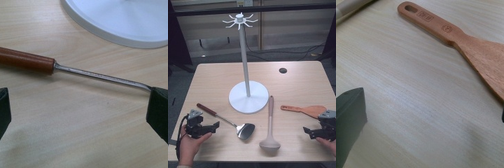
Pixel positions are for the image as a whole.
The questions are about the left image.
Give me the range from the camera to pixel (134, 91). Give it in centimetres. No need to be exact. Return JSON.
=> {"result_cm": 18}
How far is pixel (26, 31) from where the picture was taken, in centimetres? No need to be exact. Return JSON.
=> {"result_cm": 19}
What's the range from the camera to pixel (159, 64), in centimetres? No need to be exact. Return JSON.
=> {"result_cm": 22}
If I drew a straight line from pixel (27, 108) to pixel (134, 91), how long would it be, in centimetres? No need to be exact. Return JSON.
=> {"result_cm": 12}
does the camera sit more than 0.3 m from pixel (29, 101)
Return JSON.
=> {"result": false}
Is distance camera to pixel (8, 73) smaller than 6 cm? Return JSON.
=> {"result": false}
